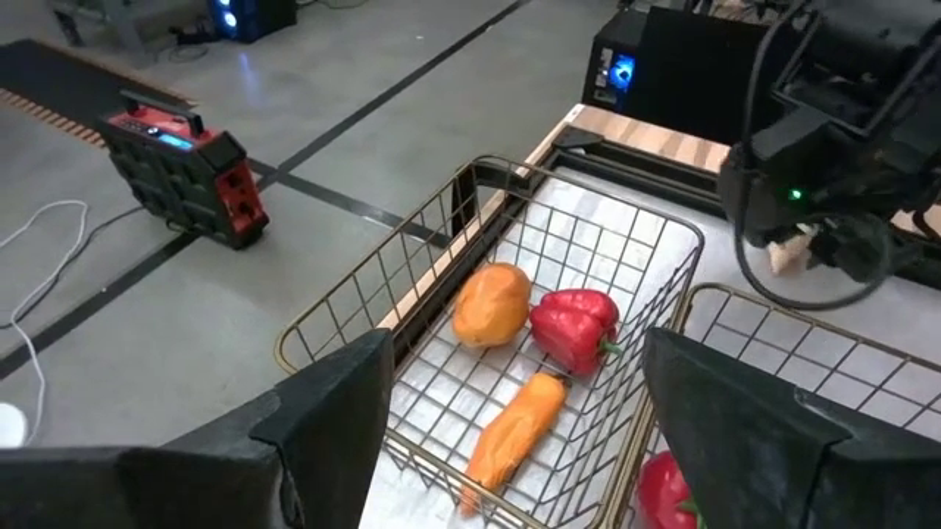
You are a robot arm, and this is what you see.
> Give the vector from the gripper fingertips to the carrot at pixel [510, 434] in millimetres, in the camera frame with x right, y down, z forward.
(16, 103, 244)
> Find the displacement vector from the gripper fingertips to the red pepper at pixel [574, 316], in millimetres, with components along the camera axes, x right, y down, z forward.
(74, 21, 294)
